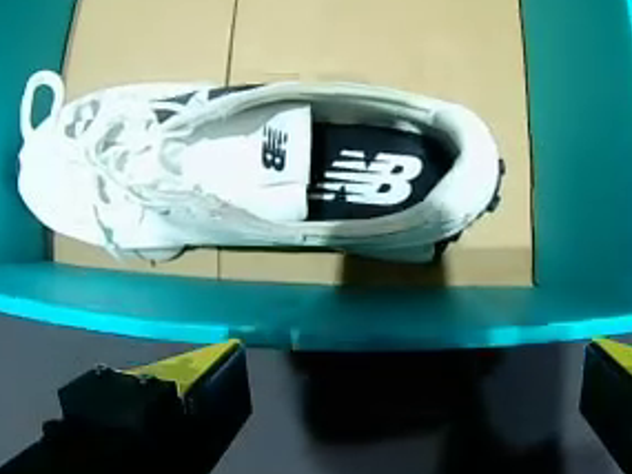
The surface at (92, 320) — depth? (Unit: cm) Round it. 17
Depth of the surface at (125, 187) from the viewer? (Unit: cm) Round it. 22
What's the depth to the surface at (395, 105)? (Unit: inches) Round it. 8
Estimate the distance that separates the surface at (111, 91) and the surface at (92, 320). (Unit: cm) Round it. 15
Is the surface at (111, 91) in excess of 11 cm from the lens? yes
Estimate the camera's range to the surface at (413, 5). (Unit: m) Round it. 0.30
